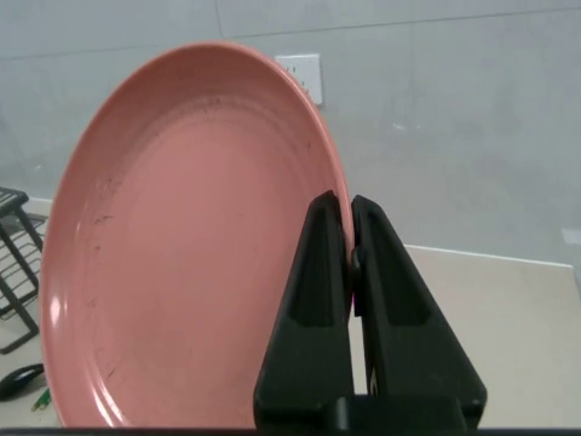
Of the spot at pixel column 53, row 258 and the spot at pixel column 303, row 135, nearest the camera position is the spot at pixel column 303, row 135.
Of the spot at pixel column 125, row 50 and the spot at pixel column 511, row 371, nearest the camera position is the spot at pixel column 511, row 371.
Of the spot at pixel column 30, row 121 and the spot at pixel column 194, row 262, nearest the camera position is the spot at pixel column 194, row 262.
Measured from the camera, the spot at pixel column 191, row 89 is 0.171 m away.
